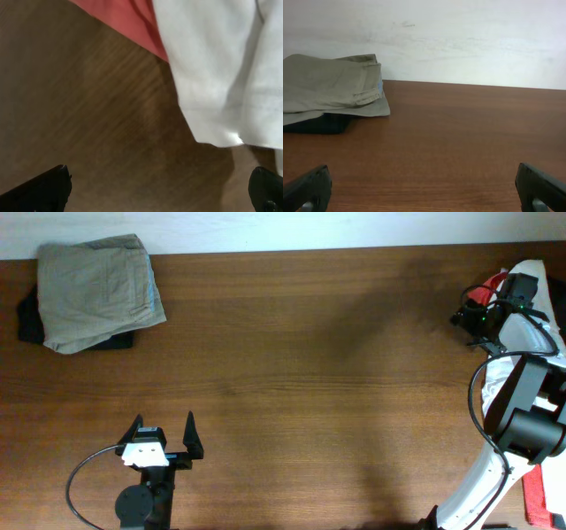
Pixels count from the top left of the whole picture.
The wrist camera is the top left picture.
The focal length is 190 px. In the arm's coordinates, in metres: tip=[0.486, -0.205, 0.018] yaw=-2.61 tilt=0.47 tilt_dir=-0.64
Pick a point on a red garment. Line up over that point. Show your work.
Red garment: pixel (126, 17)
Where the gripper would land: (167, 160)
Offset right in the image ≈ -0.025 m
Offset up in the image ≈ 0.088 m
Image right, in the arm's axes = (cos(yaw), sin(yaw)) = (cos(-2.61), sin(-2.61)) = (-0.862, -0.507)
Image up, in the arm's axes = (-sin(yaw), cos(yaw)) = (0.507, -0.862)
Move = offset right · image right + offset up · image up = -0.025 · (-0.862, -0.507) + 0.088 · (0.507, -0.862) = (0.066, -0.063) m
New position = tip + move = (0.486, -0.205) + (0.066, -0.063) = (0.552, -0.268) m
Length of the move = √(0.066² + (-0.063)²) = 0.091 m
Lined up already (within 0.02 m)? 0.091 ≥ 0.02, so no
